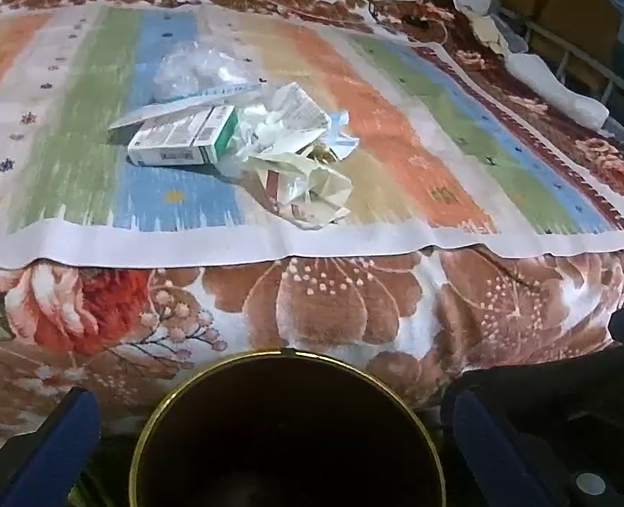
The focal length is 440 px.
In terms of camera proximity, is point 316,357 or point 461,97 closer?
point 316,357

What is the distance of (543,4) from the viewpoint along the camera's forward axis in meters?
1.15

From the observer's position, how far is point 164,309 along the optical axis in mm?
318

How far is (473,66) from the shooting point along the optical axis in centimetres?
113.8

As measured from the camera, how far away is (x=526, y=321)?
0.46m

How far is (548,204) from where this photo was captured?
0.59 m

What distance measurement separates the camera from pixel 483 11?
139.8cm

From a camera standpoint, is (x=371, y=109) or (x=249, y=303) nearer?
(x=249, y=303)

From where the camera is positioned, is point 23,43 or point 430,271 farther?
point 23,43

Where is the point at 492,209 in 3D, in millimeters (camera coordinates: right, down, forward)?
(238, -59, 535)

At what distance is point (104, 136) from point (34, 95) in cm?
17.8

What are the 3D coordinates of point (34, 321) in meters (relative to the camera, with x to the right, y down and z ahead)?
(-0.211, 0.051, 0.281)

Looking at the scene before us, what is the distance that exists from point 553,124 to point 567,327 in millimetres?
671

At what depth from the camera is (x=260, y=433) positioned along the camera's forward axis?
438mm

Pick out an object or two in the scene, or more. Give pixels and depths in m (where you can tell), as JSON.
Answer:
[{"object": "green-and-white carton", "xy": [186, 138], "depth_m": 0.403}, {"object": "floral blanket", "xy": [342, 300], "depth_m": 0.371}, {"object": "rack", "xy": [583, 66], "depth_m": 1.055}, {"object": "clear plastic bag", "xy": [193, 71]}]

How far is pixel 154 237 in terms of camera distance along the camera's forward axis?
348 mm

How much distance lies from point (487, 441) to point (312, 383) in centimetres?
30.7

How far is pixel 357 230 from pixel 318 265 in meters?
0.06
